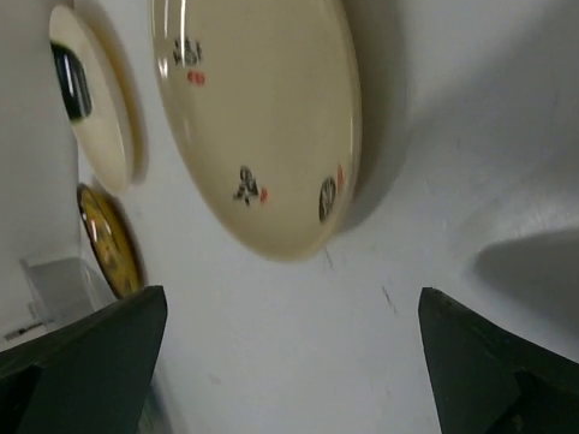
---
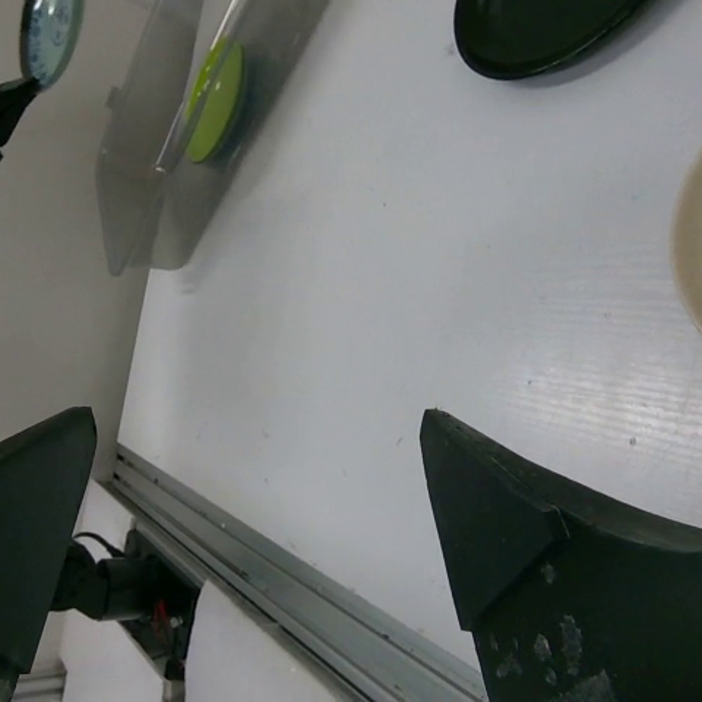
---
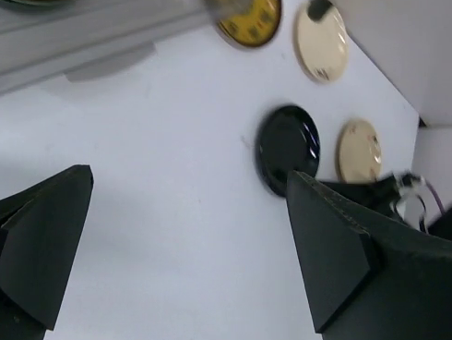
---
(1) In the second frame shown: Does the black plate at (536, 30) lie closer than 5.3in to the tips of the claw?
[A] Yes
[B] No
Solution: [B] No
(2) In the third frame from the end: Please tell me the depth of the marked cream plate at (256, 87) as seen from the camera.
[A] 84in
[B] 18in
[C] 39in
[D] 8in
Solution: [D] 8in
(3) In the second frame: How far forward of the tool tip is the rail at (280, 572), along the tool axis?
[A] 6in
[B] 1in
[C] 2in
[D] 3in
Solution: [D] 3in
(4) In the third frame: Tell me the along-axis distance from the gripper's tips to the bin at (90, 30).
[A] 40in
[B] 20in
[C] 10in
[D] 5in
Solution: [C] 10in
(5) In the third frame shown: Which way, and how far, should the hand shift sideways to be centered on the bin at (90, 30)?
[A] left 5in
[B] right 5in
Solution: [A] left 5in
